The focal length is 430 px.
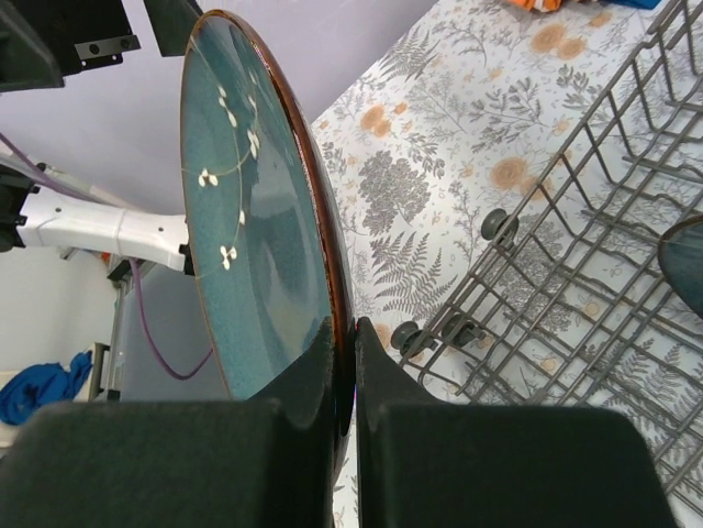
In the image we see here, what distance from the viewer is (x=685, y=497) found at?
0.924 ft

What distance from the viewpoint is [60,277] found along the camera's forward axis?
2.30m

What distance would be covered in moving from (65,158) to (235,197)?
0.73 meters

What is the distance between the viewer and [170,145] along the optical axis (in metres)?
0.81

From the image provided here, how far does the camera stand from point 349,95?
74.3 centimetres

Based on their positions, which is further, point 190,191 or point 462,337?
point 462,337

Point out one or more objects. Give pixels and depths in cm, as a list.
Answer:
- plate (253,220): 22.3 cm

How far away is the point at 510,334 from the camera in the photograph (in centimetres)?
40.0

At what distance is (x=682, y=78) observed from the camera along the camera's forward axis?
387 mm

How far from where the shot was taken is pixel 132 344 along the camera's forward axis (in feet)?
3.06

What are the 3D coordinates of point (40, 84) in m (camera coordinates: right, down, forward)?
(-0.155, -0.092, 0.212)

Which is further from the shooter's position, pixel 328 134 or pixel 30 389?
pixel 30 389

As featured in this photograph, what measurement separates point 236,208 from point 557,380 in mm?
291

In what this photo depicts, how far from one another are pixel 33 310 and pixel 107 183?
5.764 feet

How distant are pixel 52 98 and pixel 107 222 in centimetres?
31.7

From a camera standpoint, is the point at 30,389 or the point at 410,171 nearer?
the point at 410,171

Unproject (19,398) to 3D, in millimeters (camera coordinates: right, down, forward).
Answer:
(-1456, 568, 1866)

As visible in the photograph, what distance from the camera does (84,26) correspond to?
0.26m
